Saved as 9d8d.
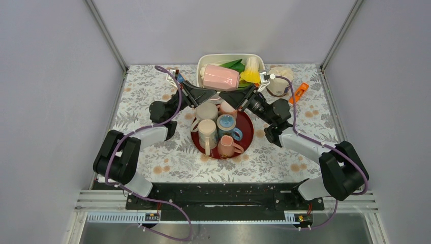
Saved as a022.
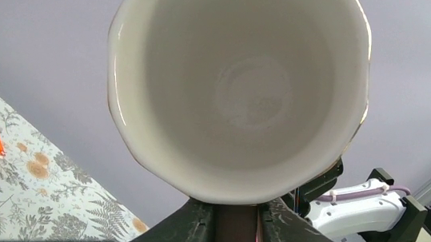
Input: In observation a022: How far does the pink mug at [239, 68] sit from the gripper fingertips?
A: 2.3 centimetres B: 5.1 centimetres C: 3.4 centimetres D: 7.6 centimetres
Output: B
